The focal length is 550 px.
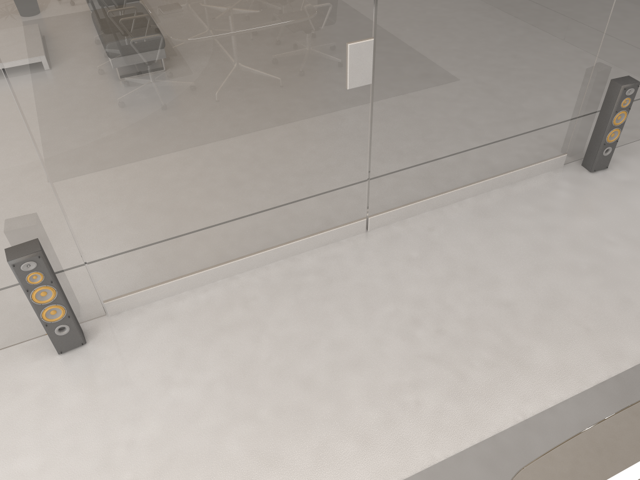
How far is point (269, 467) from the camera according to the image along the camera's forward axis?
2.54m

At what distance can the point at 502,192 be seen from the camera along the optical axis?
4.04 metres

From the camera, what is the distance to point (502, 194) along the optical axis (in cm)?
402

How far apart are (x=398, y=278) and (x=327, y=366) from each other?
0.78 meters

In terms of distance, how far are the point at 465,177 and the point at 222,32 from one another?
2.04 m

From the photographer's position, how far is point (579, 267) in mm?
3449

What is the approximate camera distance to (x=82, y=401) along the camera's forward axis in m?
2.82

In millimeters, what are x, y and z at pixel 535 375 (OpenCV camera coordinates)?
(1115, 701, 2870)

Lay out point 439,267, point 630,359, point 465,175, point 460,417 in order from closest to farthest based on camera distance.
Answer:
point 460,417 → point 630,359 → point 439,267 → point 465,175

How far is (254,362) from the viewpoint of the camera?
9.74 feet

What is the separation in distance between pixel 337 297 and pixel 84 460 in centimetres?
156

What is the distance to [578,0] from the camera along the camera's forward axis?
3314 millimetres

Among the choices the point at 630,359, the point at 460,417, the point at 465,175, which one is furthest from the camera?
the point at 465,175

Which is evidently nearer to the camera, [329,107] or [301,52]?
[301,52]

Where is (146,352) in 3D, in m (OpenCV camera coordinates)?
(-0.95, 0.62, 3.04)

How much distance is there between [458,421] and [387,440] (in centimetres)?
37

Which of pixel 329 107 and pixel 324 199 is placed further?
pixel 324 199

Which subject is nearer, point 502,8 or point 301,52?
point 301,52

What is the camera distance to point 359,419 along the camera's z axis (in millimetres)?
2708

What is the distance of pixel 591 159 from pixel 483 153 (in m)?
0.99

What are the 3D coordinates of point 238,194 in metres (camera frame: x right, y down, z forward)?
(-0.46, -0.25, 3.11)

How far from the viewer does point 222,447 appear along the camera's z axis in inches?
103

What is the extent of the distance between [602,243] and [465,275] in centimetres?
97
